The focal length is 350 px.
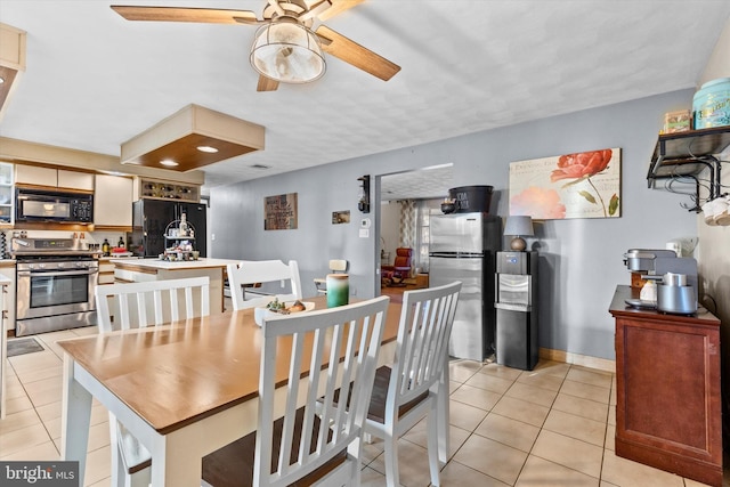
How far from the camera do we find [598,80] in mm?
2645

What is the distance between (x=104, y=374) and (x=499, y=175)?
364cm

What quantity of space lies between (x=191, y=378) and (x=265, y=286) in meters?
5.67

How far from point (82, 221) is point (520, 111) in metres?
5.80

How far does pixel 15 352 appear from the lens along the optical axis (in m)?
3.50

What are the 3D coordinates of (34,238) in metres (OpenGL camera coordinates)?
(-4.48, 0.06, -4.72)

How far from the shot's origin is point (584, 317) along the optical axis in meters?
3.21

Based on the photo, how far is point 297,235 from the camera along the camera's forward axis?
592cm

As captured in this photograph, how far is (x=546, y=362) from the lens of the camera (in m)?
3.35

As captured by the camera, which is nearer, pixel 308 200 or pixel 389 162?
pixel 389 162

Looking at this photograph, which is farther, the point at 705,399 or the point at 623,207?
the point at 623,207

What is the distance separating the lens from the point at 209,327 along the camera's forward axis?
5.06 ft

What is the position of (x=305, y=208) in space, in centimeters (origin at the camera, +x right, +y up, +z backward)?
(-99, 59, -577)

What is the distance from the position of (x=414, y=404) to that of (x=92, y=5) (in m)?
2.60

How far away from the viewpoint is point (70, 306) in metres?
4.43

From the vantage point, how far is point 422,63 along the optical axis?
242 centimetres

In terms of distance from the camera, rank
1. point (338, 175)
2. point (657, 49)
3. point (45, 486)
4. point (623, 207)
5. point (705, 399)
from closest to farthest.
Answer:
point (45, 486)
point (705, 399)
point (657, 49)
point (623, 207)
point (338, 175)

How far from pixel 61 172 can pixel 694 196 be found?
7.06 m

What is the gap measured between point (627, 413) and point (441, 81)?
8.01 ft

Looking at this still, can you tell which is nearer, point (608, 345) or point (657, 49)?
point (657, 49)

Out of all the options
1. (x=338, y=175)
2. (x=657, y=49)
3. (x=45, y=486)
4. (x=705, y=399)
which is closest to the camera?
(x=45, y=486)

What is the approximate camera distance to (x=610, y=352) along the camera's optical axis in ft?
10.1

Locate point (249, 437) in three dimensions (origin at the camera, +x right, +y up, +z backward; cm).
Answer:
(-41, -68, -122)
